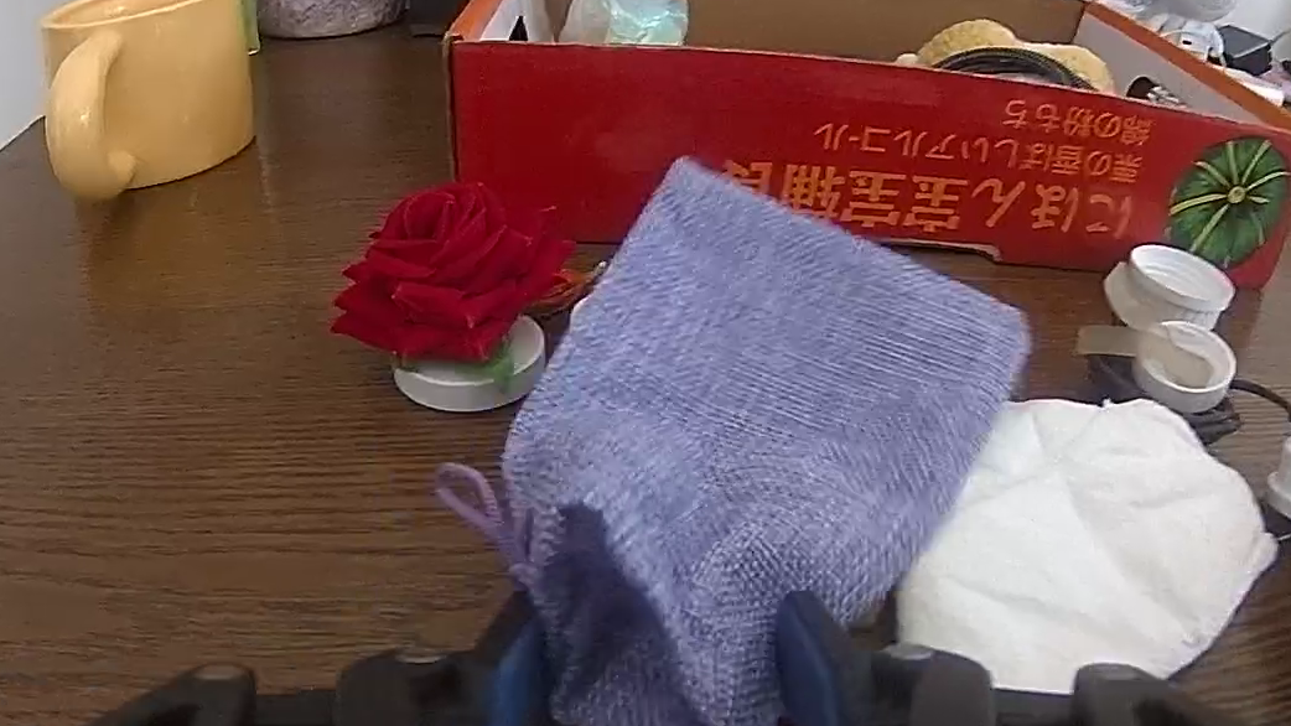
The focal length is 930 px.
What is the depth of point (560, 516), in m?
0.138
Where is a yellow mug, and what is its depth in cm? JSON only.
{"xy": [146, 66], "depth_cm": 31.7}
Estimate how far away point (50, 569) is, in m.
0.175
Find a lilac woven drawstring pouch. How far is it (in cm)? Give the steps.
Pixel: (766, 406)
Opposite edges: (537, 385), (898, 575)
Apparent size = √((898 - 537)² + (575 - 385)²) = 408 px
True size ≈ 7.7 cm
Depth = focal length · true size / apparent size = 930 · 7.7 / 408 = 17.6 cm
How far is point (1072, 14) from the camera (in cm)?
47.6
